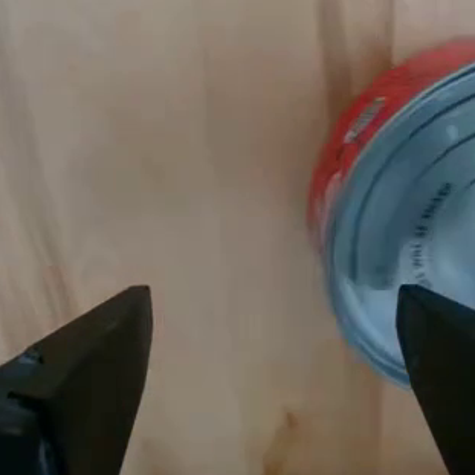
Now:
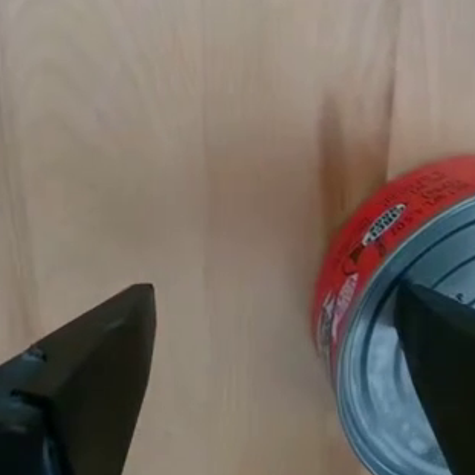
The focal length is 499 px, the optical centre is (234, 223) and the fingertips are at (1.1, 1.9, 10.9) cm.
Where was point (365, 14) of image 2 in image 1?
out of view
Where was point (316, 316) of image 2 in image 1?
[313, 219]
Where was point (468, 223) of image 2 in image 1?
[449, 107]
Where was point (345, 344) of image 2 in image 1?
[333, 246]
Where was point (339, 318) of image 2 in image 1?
[325, 221]
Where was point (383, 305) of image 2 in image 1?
[367, 202]
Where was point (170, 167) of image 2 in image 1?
[171, 88]
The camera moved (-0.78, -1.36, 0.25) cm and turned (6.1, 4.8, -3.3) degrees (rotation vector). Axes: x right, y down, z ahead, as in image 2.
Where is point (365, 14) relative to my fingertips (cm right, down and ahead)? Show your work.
Same point in image 1: out of view, so can't triangulate
Estimated depth: about 11.7 cm
Right of the camera = (x - centre x) * depth / focal length = (365 - 234) * 11.7 / 499 = 3.1 cm
Down from the camera = (y - centre y) * depth / focal length = (14 - 223) * 11.7 / 499 = -4.9 cm
From the fingertips = (right, down, depth) - fingertips = (3.1, -4.9, 11.7) - (1.1, 1.9, 10.9) = (2.0, -6.8, 0.8) cm
If I closed now, would that point be between the fingertips? no
